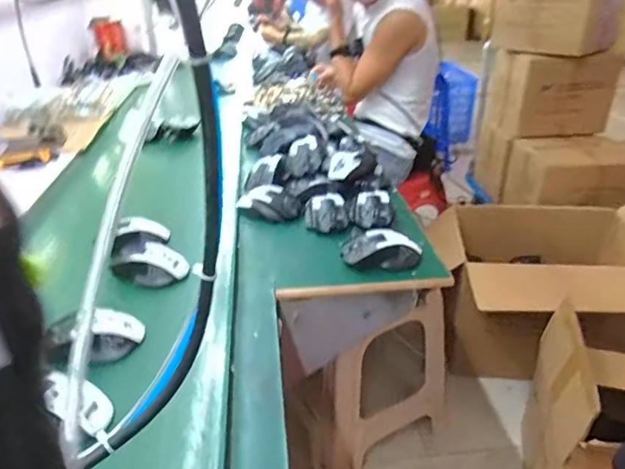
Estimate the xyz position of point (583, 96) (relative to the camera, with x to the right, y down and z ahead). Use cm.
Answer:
(112.4, -57.0, 213.8)

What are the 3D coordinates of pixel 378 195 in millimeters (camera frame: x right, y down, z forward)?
(112, -66, 868)

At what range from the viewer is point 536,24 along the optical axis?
6.222ft

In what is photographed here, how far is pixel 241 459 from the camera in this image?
0.464 m

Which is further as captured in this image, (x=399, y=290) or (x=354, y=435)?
(x=354, y=435)

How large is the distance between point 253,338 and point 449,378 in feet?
3.548

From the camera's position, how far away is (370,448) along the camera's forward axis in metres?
1.280

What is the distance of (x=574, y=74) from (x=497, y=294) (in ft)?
4.217

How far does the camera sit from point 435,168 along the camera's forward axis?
1.738 meters

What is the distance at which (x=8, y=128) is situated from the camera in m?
1.314

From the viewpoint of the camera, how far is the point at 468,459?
1.326m

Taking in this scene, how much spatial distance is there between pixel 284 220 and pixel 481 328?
89.0 cm

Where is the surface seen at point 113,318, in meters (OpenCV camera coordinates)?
(-0.244, 0.103, 0.611)

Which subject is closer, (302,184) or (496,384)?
(302,184)

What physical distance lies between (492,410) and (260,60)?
1490 millimetres

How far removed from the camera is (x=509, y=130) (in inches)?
90.95

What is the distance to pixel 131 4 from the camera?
2.271 meters

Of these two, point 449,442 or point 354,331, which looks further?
point 449,442

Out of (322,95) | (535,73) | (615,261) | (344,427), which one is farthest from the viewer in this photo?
(535,73)

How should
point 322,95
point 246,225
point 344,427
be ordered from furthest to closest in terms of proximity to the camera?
point 322,95, point 344,427, point 246,225

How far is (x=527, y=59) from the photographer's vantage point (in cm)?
202.4

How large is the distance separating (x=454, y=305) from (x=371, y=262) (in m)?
0.831

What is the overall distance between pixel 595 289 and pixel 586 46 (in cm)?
112.8
